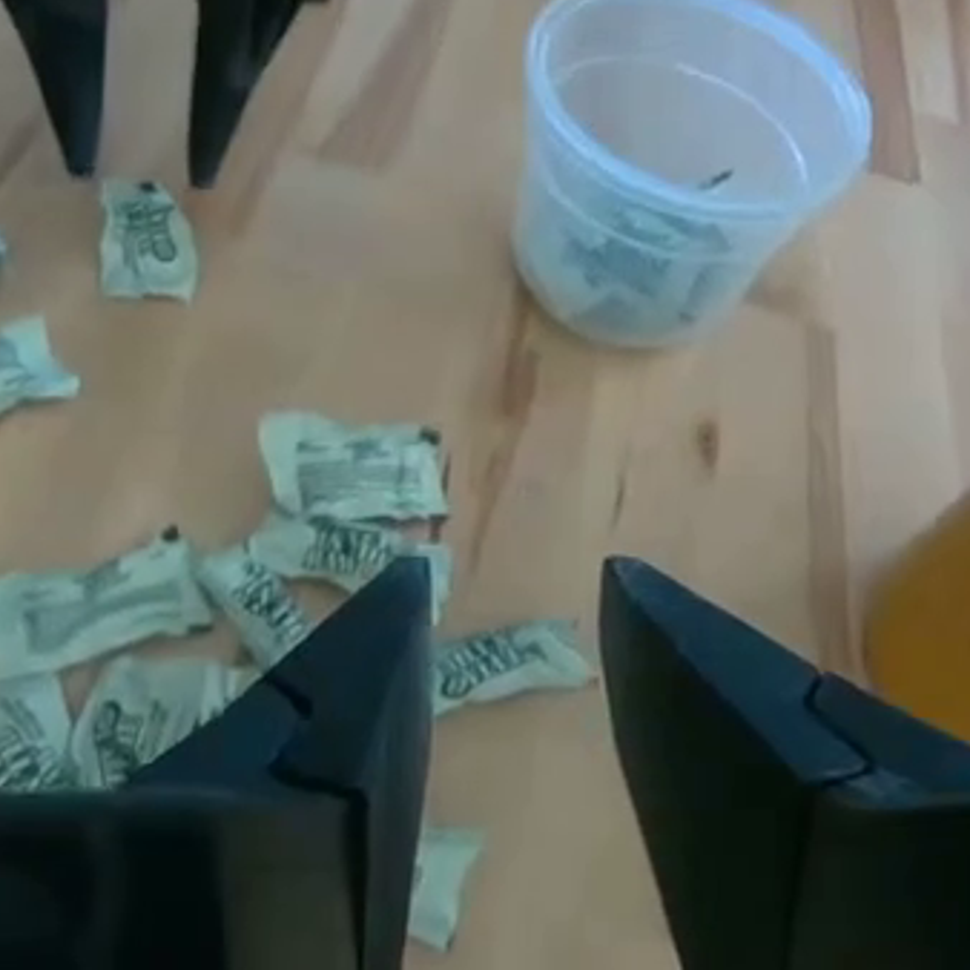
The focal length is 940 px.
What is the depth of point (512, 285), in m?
0.337
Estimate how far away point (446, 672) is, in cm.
24.9
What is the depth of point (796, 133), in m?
0.304
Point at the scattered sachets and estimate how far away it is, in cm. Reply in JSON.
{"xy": [354, 469], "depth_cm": 27.5}
